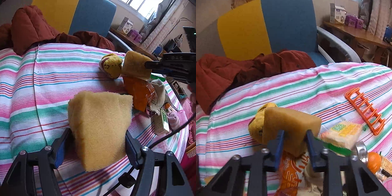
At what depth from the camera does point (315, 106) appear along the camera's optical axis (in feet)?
0.706

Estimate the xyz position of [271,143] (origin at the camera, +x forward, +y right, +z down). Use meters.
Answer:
(0.088, -0.023, 0.045)

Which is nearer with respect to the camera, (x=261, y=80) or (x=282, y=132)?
(x=282, y=132)

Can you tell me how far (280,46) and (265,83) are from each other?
0.513 metres

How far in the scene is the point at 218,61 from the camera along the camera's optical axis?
0.304m

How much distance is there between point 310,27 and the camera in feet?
1.927

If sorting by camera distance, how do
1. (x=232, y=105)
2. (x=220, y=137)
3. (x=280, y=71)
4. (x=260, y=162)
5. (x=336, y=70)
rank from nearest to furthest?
(x=260, y=162) → (x=220, y=137) → (x=232, y=105) → (x=336, y=70) → (x=280, y=71)

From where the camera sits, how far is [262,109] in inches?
7.39

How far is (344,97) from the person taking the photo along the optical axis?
0.223 m

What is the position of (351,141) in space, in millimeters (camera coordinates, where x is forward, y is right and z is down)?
(110, 82, 59)

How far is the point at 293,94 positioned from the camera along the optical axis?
0.245 m

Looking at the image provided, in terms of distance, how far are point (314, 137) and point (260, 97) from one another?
194 mm

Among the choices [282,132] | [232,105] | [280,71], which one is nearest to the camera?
[282,132]

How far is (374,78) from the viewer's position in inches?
10.10

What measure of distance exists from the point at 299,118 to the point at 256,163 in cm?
7.3

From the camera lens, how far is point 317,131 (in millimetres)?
135

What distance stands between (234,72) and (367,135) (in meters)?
0.473

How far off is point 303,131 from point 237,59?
2.603 ft

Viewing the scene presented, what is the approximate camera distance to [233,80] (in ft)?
1.038

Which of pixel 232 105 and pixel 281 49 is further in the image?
pixel 281 49

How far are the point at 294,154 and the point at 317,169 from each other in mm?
59

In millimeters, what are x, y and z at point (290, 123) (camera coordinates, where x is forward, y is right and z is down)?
(116, -5, 31)

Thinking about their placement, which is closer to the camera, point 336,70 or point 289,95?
point 289,95
